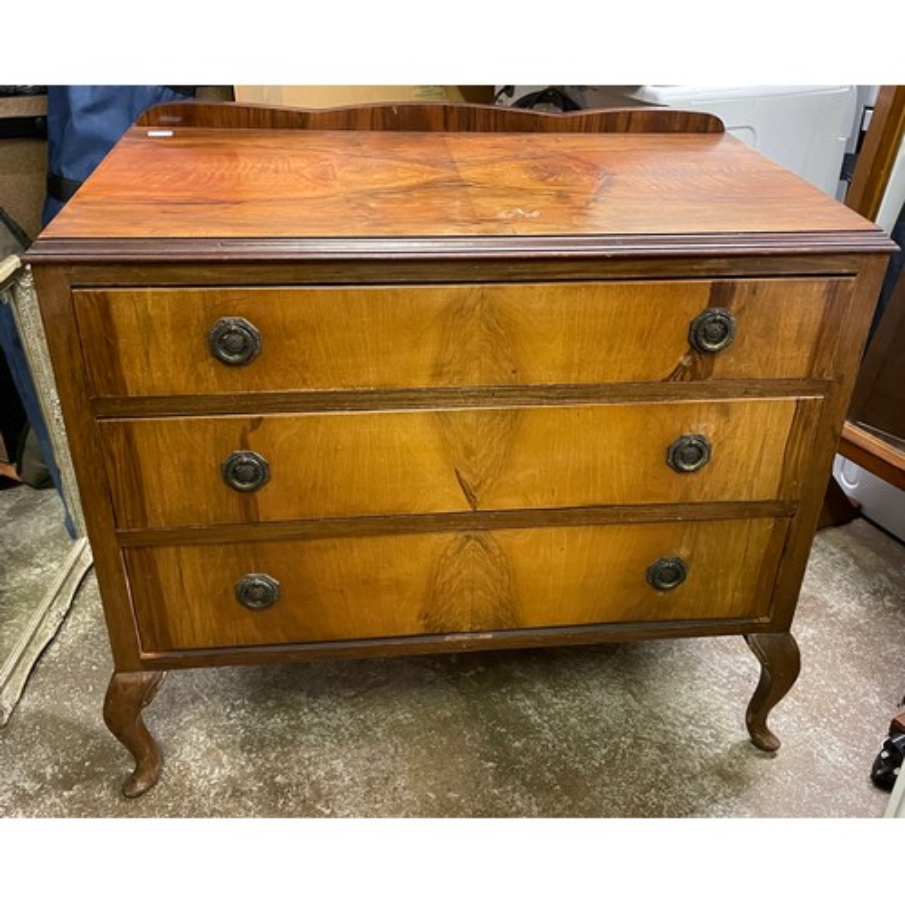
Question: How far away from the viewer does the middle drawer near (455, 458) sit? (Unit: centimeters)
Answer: 159.5

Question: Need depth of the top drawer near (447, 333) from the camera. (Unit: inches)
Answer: 59.8

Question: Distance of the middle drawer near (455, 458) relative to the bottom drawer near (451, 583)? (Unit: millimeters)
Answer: 176

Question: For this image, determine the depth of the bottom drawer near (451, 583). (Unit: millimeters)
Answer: 1684

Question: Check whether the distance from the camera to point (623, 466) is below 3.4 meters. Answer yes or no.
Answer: Yes.

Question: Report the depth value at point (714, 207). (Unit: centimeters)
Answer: 159.1

